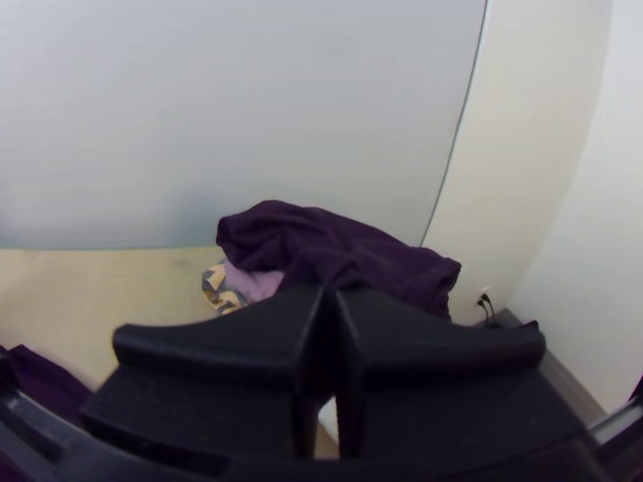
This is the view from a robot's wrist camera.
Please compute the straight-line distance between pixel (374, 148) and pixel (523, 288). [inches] approx. 56.0 inches
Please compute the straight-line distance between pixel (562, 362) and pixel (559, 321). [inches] approx. 10.8 inches
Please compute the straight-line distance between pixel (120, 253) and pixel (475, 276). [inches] approx. 45.6 inches
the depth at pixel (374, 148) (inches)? approx. 23.1 inches
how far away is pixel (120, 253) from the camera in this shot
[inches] approx. 17.0 inches
